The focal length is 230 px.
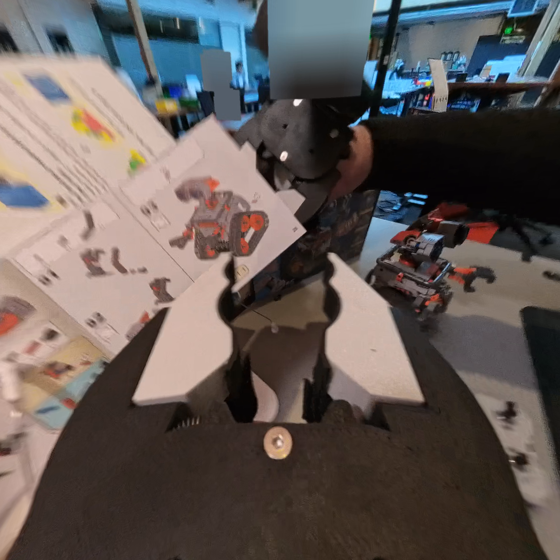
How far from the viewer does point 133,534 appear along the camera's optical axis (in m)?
0.04

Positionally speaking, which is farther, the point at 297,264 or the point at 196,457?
the point at 297,264

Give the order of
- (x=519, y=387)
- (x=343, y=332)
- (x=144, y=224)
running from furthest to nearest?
1. (x=519, y=387)
2. (x=144, y=224)
3. (x=343, y=332)

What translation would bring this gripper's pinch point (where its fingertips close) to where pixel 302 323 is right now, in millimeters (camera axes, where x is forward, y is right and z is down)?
(297, 42, 99)

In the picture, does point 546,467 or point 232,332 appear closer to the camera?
point 232,332

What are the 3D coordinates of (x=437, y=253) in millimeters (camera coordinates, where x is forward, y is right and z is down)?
(323, 216, -37)

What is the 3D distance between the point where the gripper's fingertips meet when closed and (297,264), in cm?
34.6

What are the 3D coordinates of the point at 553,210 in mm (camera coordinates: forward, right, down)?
(237, 275, -70)

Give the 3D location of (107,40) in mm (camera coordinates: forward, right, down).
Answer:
(4786, -3520, -4869)

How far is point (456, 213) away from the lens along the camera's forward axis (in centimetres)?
189.6

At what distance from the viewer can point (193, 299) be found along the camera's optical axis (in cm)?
9.6

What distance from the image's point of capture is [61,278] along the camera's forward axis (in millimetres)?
171

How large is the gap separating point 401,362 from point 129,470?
0.07 meters

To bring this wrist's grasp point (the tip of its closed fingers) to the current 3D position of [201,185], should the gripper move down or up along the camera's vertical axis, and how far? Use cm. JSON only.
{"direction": "up", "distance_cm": 6.2}

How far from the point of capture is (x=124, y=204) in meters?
0.18

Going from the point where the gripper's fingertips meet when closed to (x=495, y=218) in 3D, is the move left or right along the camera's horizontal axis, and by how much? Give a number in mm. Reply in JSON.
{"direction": "right", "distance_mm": 1754}

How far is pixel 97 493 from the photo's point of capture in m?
0.04

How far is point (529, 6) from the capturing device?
450.0cm

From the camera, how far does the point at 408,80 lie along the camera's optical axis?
196.18 inches

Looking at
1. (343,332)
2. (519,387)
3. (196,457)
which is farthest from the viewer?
(519,387)

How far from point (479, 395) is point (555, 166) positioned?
27.3cm

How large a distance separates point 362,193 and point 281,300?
0.27m

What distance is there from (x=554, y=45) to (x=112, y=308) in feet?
29.17

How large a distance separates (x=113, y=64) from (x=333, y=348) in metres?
7.49

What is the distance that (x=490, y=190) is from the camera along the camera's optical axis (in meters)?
0.24

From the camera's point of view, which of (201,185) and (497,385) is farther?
(497,385)

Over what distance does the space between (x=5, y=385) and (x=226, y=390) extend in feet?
0.51
